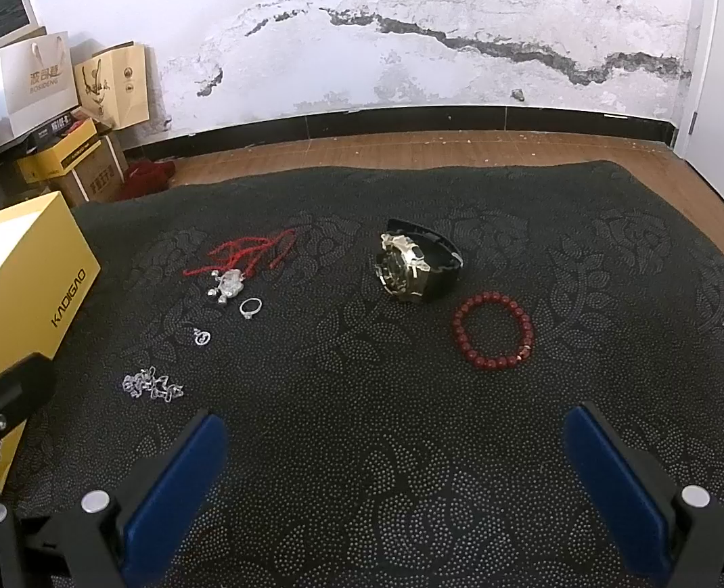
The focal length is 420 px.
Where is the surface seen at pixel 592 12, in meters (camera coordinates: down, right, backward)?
(-1.066, 0.831, -1.105)

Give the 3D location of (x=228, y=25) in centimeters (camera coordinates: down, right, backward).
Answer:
(-100.1, -52.5, -126.4)

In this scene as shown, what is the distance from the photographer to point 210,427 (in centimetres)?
10.0

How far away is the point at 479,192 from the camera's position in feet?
1.38

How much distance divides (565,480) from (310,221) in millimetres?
322

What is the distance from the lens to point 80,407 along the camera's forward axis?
0.28 meters

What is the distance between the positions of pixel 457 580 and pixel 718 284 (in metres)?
0.35

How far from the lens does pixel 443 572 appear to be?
18.0 cm

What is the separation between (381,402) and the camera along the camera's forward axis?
26.2 cm

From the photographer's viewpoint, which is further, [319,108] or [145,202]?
[319,108]

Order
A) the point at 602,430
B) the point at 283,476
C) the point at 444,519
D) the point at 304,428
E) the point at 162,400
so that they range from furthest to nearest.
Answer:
the point at 162,400 > the point at 304,428 > the point at 283,476 > the point at 444,519 > the point at 602,430

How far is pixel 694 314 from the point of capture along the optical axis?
10.61 inches

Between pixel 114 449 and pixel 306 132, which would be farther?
pixel 306 132

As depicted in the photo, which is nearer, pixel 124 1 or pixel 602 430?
pixel 602 430

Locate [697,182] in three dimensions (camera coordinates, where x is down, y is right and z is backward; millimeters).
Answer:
(-450, 1302, -1190)

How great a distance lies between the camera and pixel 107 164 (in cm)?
134.3

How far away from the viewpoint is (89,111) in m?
1.33

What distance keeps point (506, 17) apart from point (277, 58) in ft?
2.83

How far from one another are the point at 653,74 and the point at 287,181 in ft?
5.45

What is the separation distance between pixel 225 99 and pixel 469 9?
996 mm

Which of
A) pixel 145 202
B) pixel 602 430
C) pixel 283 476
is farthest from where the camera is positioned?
pixel 145 202

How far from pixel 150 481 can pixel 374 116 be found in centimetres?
162.2

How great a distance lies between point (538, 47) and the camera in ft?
4.12
